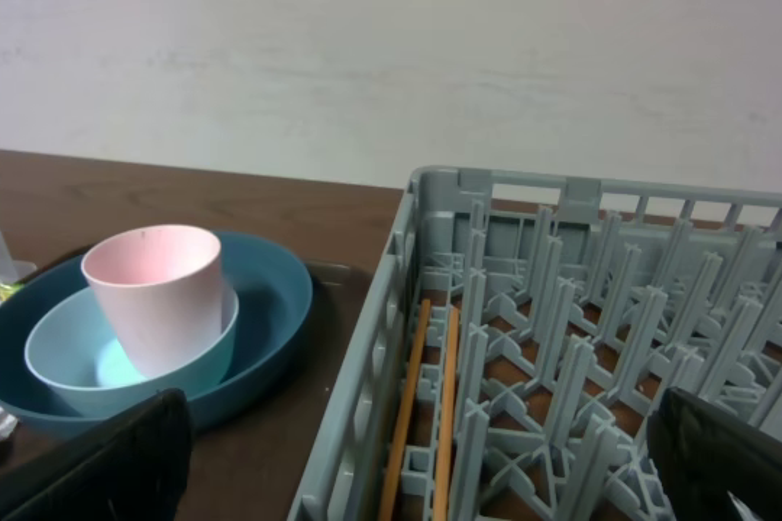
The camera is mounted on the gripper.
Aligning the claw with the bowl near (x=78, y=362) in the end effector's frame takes 21 cm left and 11 cm down.
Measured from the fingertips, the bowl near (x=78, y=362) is 29 cm away.
